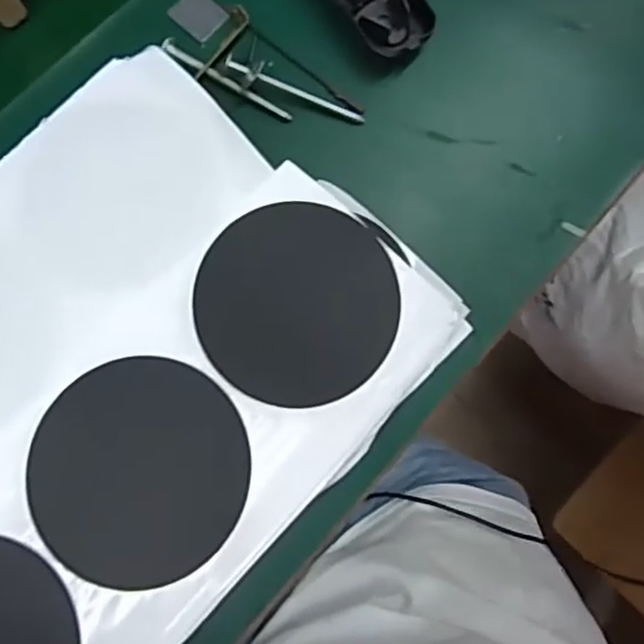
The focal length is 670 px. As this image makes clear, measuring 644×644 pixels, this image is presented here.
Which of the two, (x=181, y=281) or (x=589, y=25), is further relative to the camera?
(x=589, y=25)

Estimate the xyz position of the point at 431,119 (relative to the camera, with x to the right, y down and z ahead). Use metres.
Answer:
(0.076, -0.142, 0.449)

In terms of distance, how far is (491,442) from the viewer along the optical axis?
3.716 ft

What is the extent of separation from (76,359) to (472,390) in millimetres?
925

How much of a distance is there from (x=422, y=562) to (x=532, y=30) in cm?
38.5

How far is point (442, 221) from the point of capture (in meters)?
0.447

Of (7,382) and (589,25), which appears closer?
(7,382)

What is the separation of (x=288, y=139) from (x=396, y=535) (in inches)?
12.00

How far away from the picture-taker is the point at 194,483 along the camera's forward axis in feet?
1.007

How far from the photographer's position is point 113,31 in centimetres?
45.0

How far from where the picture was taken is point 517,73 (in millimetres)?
454

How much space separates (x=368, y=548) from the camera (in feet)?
1.719

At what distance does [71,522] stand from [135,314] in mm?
92

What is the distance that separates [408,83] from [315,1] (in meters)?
0.092

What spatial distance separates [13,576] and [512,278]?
1.065 feet

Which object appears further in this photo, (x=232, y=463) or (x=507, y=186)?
(x=507, y=186)

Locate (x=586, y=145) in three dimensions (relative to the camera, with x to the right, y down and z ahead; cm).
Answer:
(17.9, -12.1, 43.9)

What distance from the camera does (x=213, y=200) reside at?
32.2 centimetres

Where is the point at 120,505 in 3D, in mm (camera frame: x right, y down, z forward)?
(-87, 77, 305)

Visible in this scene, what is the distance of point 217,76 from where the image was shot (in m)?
0.439

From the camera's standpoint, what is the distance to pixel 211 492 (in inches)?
12.06
